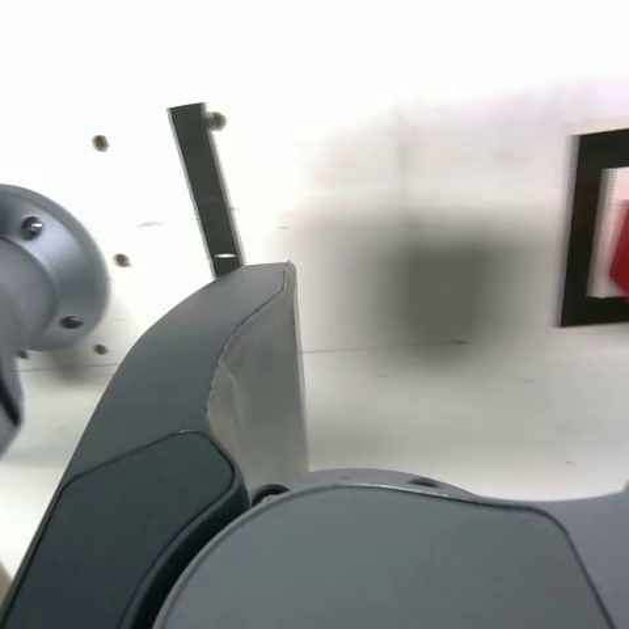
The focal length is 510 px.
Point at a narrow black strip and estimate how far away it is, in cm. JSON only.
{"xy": [190, 125], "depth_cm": 25.6}
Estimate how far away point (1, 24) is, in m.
0.243
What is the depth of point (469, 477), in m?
0.355
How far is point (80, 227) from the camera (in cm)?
29.0
